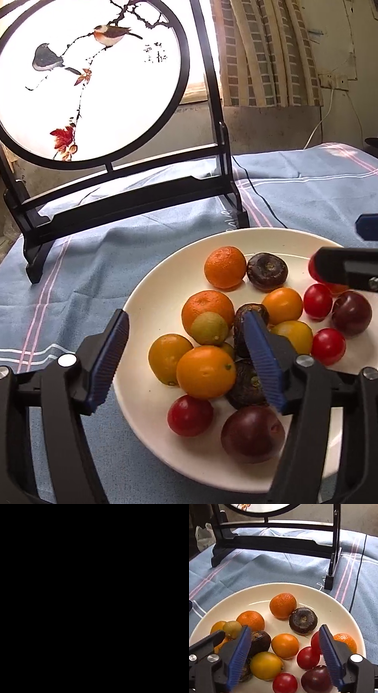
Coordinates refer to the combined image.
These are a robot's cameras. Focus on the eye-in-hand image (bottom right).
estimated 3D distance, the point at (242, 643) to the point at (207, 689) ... 4.9 cm
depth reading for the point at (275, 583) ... 28.0 cm
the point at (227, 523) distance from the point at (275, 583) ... 27.2 cm
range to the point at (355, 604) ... 27.0 cm
